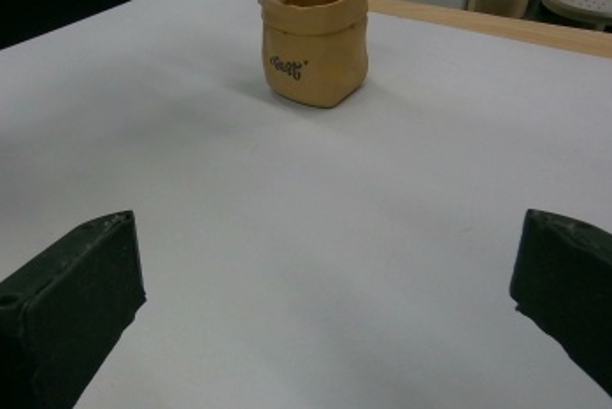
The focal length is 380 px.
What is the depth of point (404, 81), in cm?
31.0
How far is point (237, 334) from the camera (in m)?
0.172
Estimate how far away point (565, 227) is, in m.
0.074
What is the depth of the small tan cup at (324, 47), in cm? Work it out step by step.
Physical size ≈ 7.6 cm
Opposite edges: (263, 47), (365, 47)
Apparent size = 365 − 263 = 102 px
Distance = focal length × physical size ÷ apparent size = 380 × 7.6 ÷ 102 = 28.3 cm
